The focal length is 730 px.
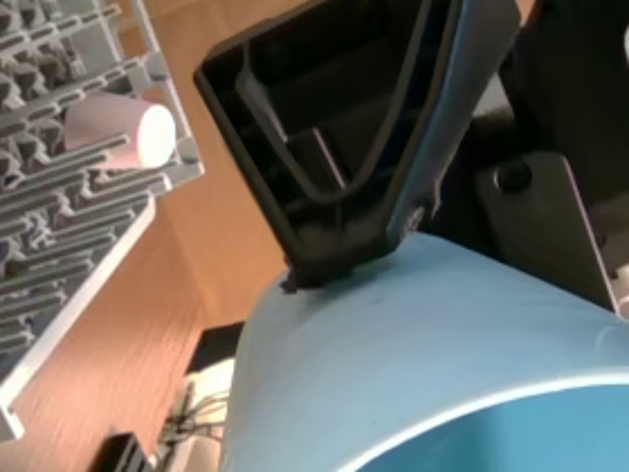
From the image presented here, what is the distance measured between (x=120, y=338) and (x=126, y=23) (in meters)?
0.327

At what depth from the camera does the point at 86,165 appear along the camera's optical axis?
61.8 centimetres

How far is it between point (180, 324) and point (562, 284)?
751 millimetres

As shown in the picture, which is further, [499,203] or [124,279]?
[124,279]

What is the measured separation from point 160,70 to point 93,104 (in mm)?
125

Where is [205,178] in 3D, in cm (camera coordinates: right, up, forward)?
(-13.8, 7.1, 90.9)

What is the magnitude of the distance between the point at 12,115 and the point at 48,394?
23.2 cm

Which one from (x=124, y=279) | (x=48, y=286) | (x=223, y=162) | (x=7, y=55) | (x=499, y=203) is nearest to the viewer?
(x=499, y=203)

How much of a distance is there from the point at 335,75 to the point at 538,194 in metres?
0.059

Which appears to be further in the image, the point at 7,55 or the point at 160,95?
the point at 160,95

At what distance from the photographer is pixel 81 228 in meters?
0.589

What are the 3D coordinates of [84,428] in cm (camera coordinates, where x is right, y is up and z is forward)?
(-20.1, -16.8, 61.0)

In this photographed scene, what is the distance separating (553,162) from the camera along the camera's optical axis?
0.174 metres

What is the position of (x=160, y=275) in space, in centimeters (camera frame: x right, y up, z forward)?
(-18.7, -4.7, 86.5)

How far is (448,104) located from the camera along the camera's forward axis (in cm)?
12.1

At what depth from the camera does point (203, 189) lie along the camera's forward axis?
914 mm

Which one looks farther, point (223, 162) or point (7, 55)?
point (223, 162)

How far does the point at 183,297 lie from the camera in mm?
925

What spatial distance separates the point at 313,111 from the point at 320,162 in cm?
1.1

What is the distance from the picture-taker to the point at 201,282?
3.150 feet

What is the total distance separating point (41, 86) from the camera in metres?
0.646

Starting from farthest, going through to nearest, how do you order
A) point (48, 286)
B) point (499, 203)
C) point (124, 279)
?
point (124, 279), point (48, 286), point (499, 203)

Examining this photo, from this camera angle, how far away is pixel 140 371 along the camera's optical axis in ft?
2.444
